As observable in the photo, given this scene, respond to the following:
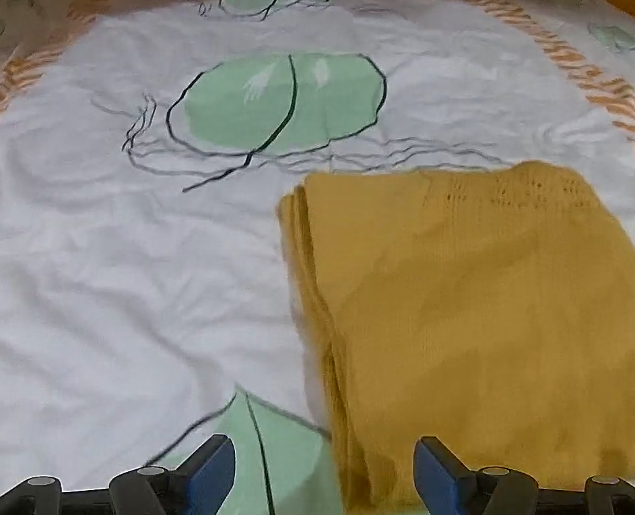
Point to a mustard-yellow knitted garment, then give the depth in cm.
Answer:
[487,321], 22.6 cm

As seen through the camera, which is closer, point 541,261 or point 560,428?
point 560,428

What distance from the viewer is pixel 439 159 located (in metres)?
0.403

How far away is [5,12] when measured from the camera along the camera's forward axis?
0.801 meters

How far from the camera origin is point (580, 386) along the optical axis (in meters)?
0.196

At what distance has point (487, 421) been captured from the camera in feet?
0.610

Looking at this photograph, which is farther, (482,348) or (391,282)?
(391,282)

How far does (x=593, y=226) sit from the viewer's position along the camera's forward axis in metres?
0.279

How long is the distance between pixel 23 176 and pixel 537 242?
1.401 ft

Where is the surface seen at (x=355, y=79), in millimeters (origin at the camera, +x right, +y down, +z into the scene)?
(41, -200, 534)

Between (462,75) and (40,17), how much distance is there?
0.878 meters

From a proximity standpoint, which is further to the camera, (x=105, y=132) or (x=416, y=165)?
(x=105, y=132)

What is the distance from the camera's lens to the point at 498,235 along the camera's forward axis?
272 millimetres

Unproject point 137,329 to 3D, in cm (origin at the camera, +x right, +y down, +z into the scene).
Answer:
(-10.0, 3.8, 26.3)

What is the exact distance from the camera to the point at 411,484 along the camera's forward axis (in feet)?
0.540

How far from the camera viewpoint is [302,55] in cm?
57.3

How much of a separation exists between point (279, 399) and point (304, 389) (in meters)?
0.013

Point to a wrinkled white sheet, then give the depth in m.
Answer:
(60, 286), 0.293 m

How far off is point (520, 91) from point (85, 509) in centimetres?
57.4
